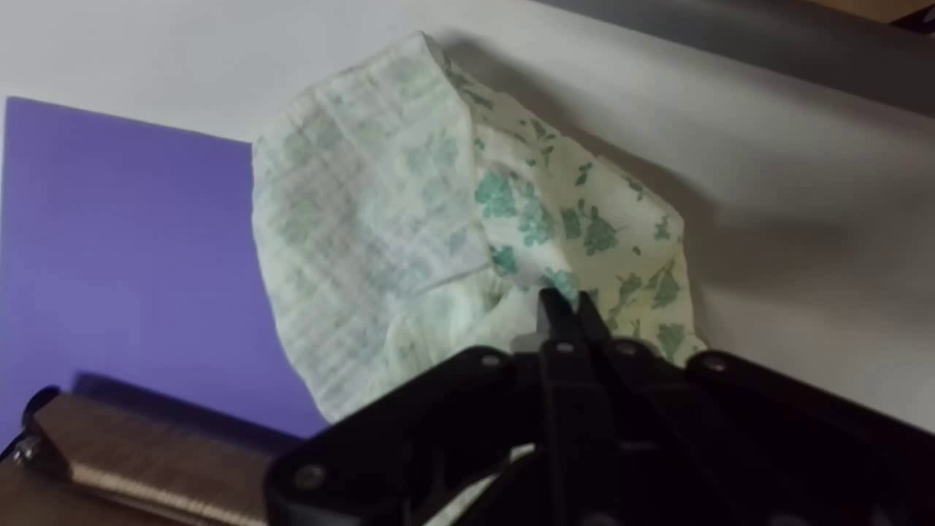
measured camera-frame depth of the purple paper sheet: 26.0 centimetres
